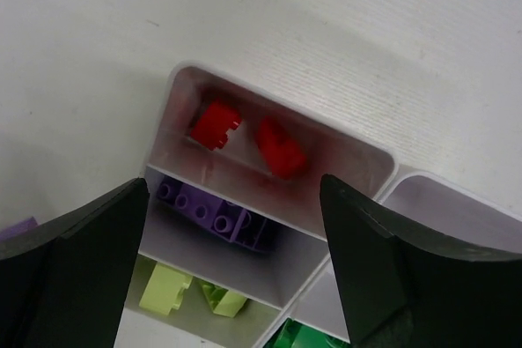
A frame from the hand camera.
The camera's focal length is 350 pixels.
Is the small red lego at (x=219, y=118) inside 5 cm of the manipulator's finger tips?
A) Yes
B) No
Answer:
B
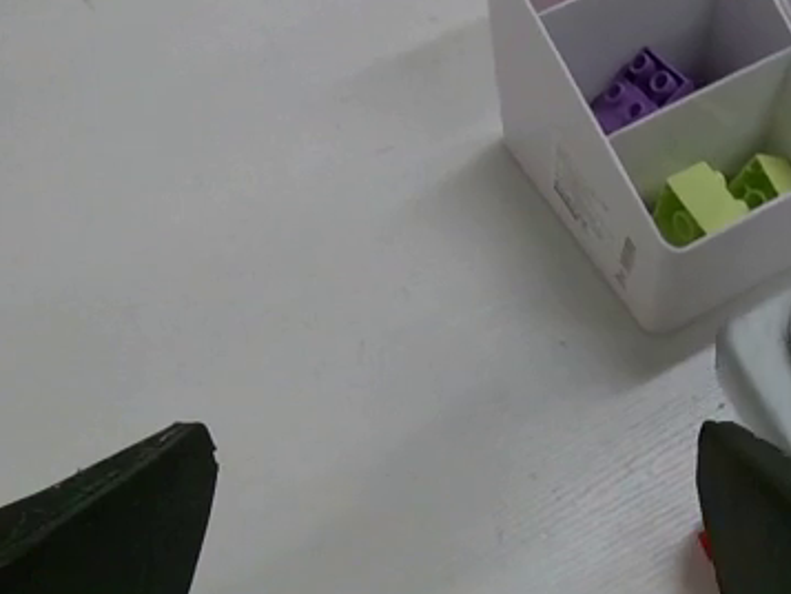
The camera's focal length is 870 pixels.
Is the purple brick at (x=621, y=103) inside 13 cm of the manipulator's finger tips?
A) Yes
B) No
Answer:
B
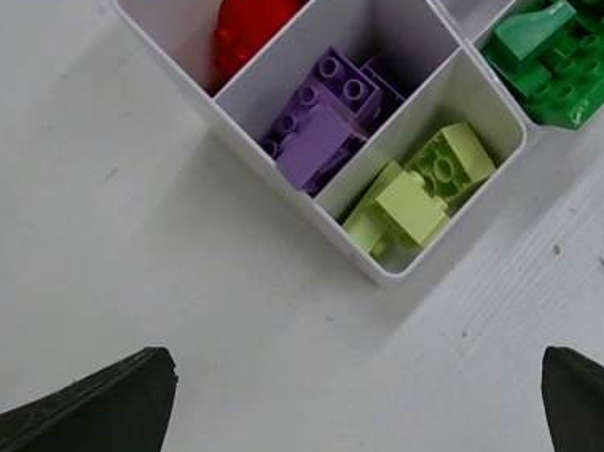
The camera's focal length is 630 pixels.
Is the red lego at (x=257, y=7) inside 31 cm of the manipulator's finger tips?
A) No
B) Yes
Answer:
B
